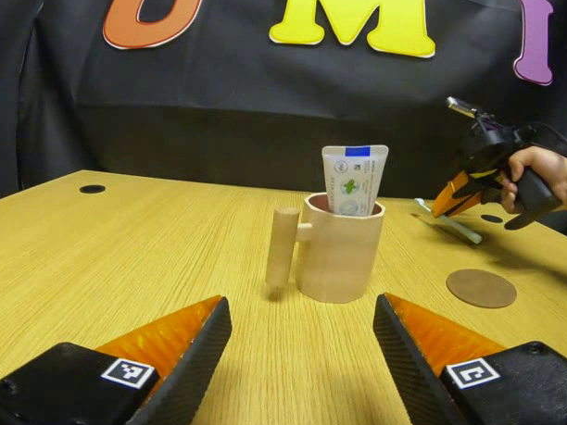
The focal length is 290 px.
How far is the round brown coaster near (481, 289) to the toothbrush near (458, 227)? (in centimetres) My estimate is 17.8 cm.
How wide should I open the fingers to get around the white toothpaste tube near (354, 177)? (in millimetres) Around 40 mm across.
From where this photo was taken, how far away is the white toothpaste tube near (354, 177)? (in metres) 0.208 m.
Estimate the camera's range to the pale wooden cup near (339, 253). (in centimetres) 22.7 cm or so.
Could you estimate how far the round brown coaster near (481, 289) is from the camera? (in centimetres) Its depth is about 26.4 cm.
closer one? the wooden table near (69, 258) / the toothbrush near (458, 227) Going with the wooden table.
